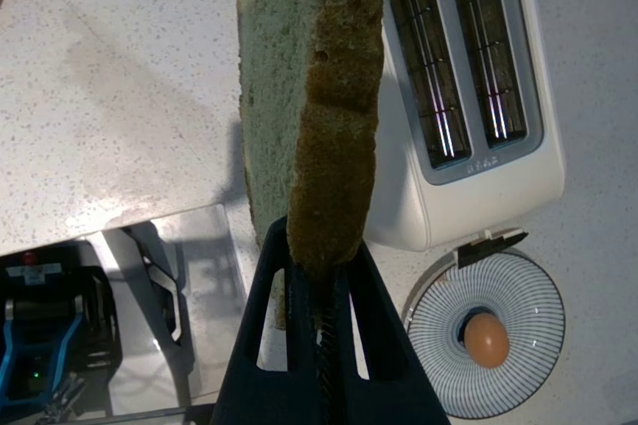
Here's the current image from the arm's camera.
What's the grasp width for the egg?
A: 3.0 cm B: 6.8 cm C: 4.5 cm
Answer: C: 4.5 cm
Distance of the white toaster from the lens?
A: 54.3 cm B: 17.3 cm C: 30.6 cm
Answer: C: 30.6 cm
